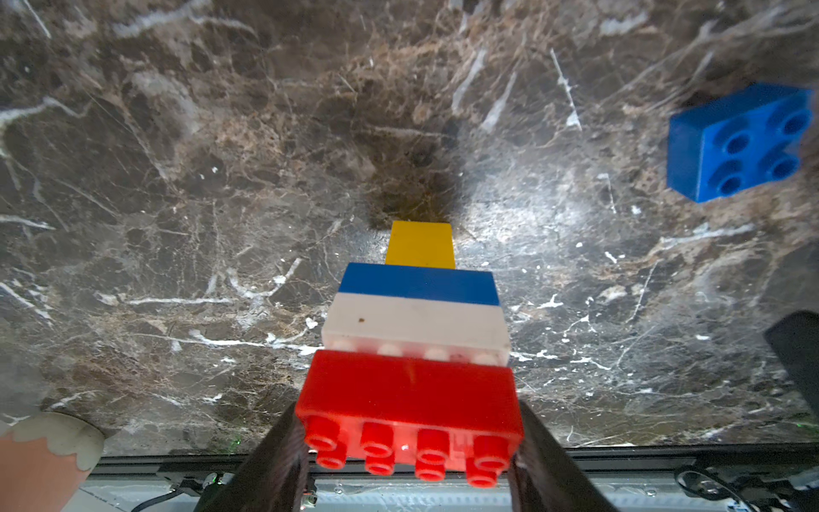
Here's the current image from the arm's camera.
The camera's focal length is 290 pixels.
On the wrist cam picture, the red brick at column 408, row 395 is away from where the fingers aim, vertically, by 1.7 cm up.
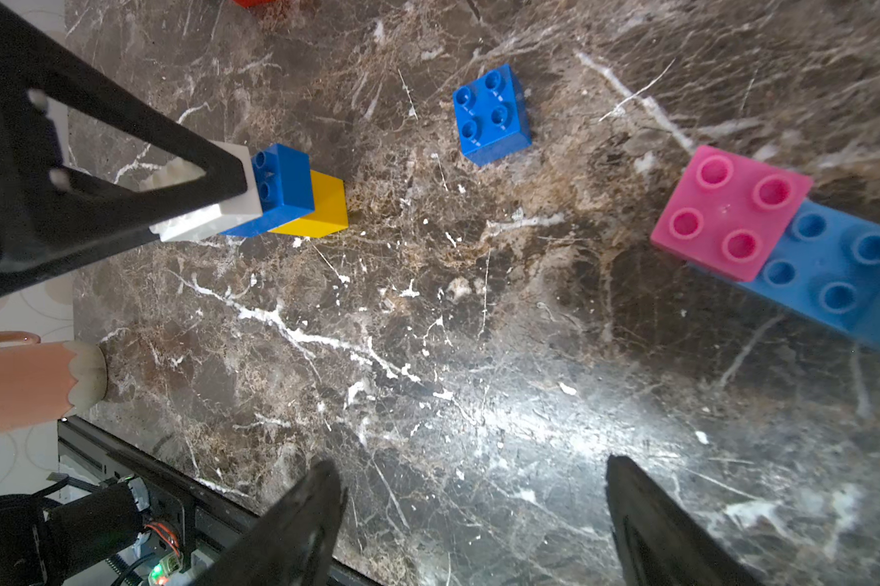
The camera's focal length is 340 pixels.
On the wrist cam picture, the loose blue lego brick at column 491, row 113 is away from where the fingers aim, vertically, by 8.6 cm up.
